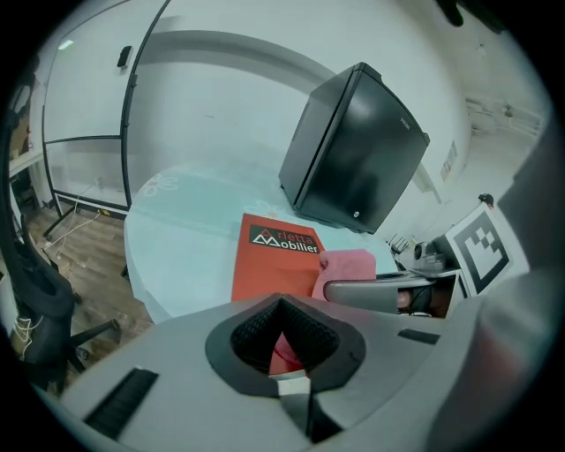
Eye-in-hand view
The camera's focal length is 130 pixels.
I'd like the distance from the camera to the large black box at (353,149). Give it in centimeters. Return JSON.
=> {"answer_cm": 30.7}
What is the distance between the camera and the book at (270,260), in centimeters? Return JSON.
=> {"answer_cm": 19.2}
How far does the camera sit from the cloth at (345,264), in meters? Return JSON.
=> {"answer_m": 0.133}
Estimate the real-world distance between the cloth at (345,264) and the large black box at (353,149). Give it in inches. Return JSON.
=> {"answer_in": 12.9}
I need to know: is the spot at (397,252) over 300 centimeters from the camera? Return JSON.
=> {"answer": false}
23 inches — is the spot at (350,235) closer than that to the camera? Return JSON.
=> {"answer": true}
